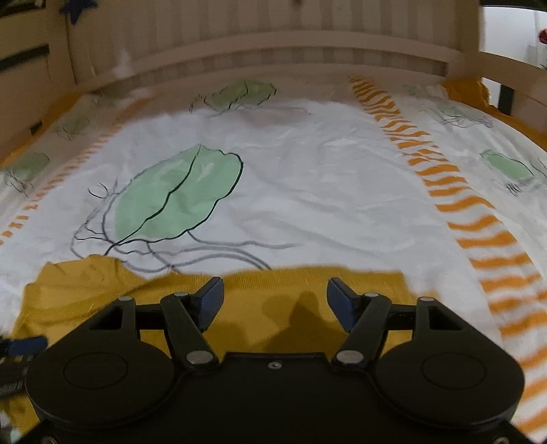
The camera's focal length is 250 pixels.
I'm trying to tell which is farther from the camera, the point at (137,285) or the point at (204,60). As for the point at (137,285) and the point at (204,60), the farther away is the point at (204,60).
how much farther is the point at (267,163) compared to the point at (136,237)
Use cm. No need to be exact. Seen from the camera, the point at (267,163) lies further off than the point at (136,237) by about 9 cm.
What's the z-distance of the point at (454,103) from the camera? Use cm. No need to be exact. The distance between the lens and the point at (454,103) is 56 cm.
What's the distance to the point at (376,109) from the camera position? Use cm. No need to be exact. Along the camera's viewing axis, the point at (376,109) is 56 cm out.
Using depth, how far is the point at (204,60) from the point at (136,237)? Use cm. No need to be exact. The actual distance between the point at (204,60) and the point at (136,237) is close to 89 cm.
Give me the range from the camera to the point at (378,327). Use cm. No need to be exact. The depth of the point at (378,327) is 7 cm.
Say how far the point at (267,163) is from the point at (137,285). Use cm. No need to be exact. The vector from the point at (267,163) to the point at (137,285) has a length of 25 cm.
